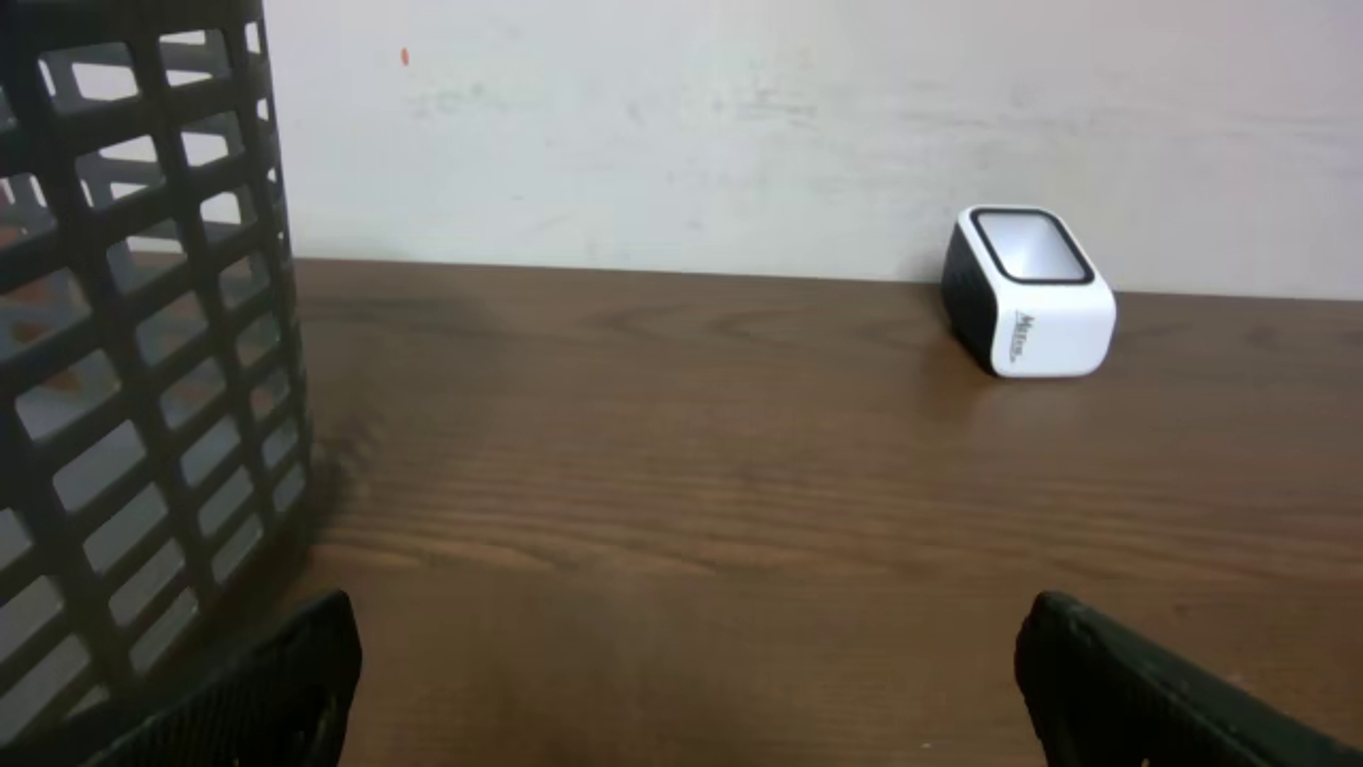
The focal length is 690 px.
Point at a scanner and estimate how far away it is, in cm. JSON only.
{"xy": [1029, 288], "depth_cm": 45.2}
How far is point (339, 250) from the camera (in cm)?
57.1
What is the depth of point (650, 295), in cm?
56.1
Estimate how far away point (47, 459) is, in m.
0.176
